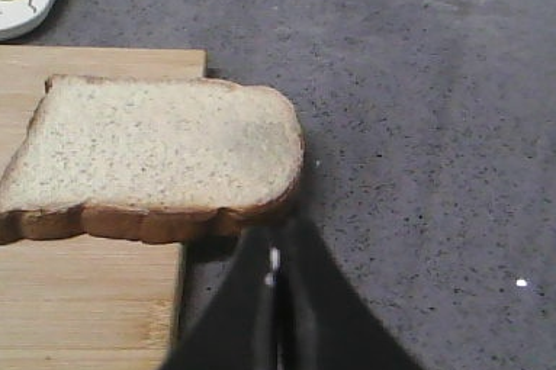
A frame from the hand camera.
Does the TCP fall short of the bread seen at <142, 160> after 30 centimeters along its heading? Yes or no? No.
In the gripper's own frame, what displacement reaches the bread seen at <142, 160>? Left by 6.6 centimeters, down by 8.2 centimeters, forward by 20.3 centimeters.
